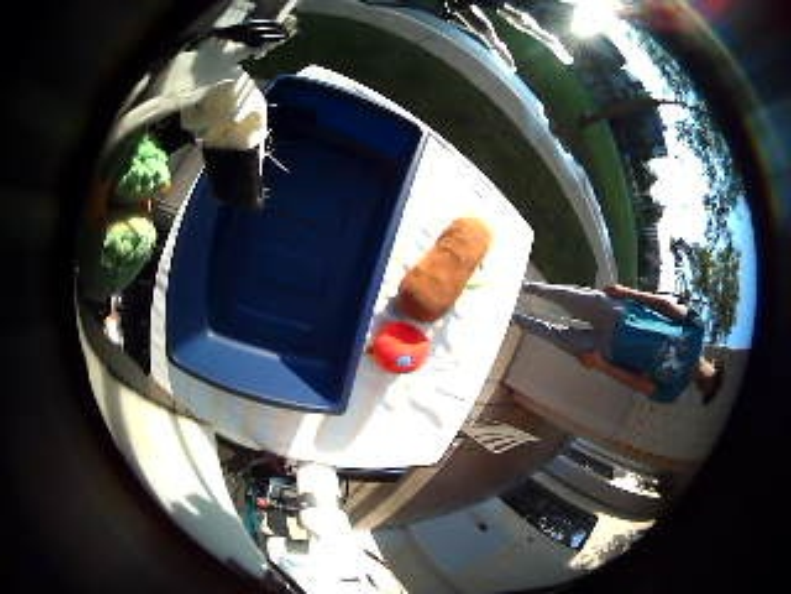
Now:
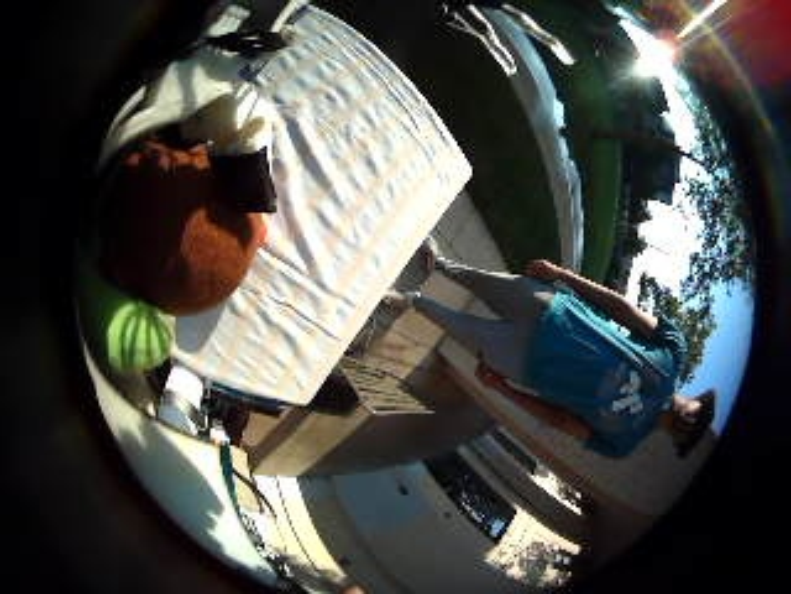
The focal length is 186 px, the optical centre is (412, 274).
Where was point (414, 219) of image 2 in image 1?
[508, 289]
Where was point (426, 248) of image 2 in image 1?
hidden
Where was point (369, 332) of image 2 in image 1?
hidden
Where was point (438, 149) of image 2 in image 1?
[511, 226]
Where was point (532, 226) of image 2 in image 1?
[561, 237]
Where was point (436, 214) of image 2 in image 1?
[520, 279]
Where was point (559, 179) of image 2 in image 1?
[570, 182]
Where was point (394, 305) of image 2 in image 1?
hidden
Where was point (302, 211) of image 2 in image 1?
hidden
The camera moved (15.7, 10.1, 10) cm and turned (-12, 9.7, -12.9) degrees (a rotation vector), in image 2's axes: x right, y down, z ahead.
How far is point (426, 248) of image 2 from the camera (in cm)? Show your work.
In image 1: hidden, so can't triangulate
Depth by eye ≈ 131.0 cm
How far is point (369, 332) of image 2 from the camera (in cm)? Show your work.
In image 1: hidden, so can't triangulate
Depth by eye ≈ 129.3 cm
